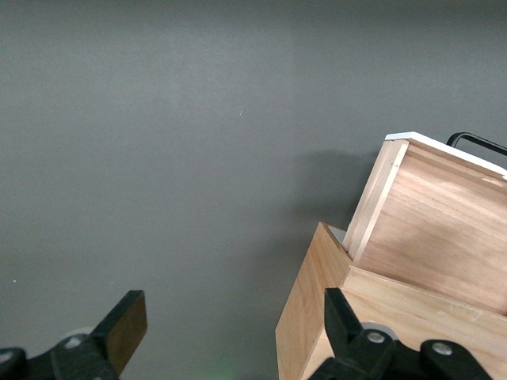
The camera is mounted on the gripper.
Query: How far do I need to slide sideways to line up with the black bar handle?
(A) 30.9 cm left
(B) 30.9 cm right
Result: (B) 30.9 cm right
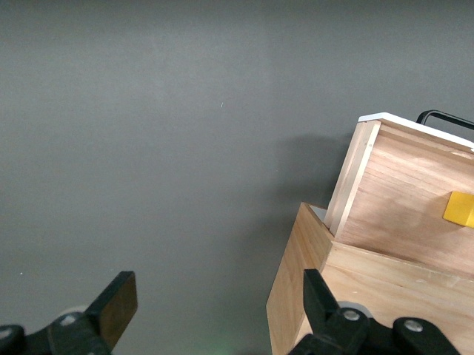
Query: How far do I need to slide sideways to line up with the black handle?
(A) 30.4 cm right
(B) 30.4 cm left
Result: (A) 30.4 cm right
